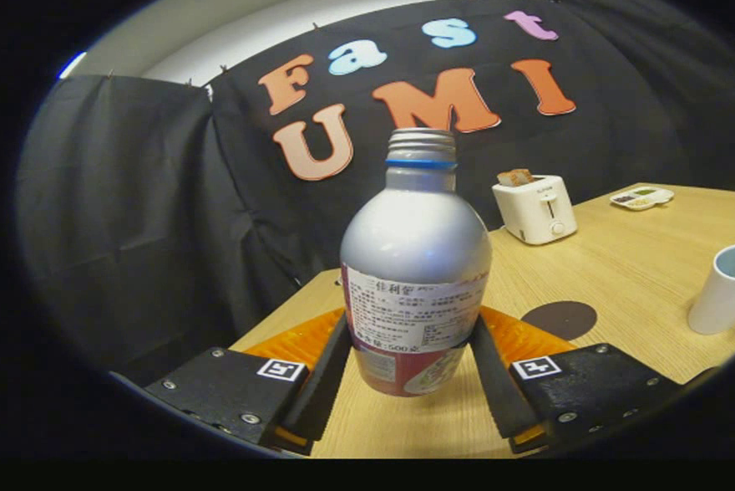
**teleop here, will the silver bottle fit between the pads at 3 inches open? Answer yes or no.**
yes

**Could you figure out which of the silver bottle and the round dark coaster is farther away?**
the round dark coaster

**Looking at this photo, what's the depth of the white toaster in inches?**
20.4 inches

